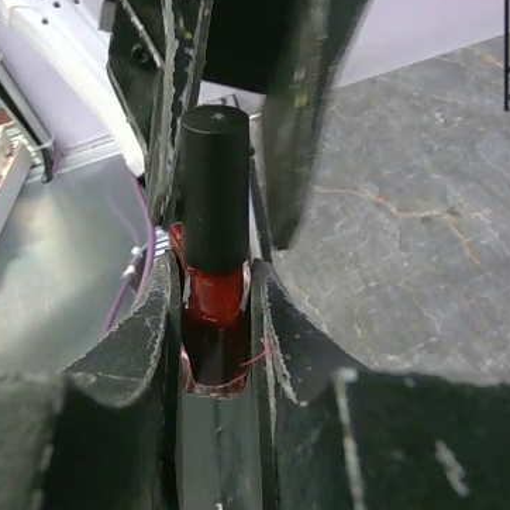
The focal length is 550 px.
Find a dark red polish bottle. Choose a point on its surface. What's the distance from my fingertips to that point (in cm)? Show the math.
Where the fingertips would meet: at (222, 274), depth ~ 14.9 cm
Dark red polish bottle: at (209, 241), depth ~ 12.3 cm
Forward = object depth - fingertip depth = 12.3 - 14.9 = -2.6 cm
Right of the fingertips ~ -0.3 cm
Down from the fingertips ~ -1.1 cm
Total distance = sqrt(forward**2 + right**2 + down**2) = sqrt((-2.6)**2 + (-0.3)**2 + (-1.1)**2) = 2.8 cm
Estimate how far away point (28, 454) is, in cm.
3.5
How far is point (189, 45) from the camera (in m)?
0.133
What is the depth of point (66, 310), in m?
0.608
